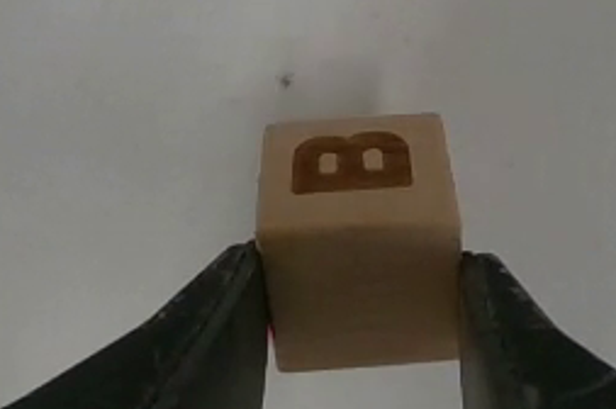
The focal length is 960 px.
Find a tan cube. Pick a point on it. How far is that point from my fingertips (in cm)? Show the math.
Where the fingertips would meet: at (361, 271), depth ≈ 14.9 cm
Tan cube: at (356, 191), depth ≈ 14.1 cm
Forward = object depth - fingertip depth = 14.1 - 14.9 = -0.8 cm
Right of the fingertips ≈ 0.0 cm
Down from the fingertips ≈ -1.3 cm
Straight-line distance = √(forward² + right² + down²) = √((-0.8)² + 0.0² + (-1.3)²) = 1.5 cm
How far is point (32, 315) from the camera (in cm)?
21.5
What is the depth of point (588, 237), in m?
0.200
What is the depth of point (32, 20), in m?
0.177
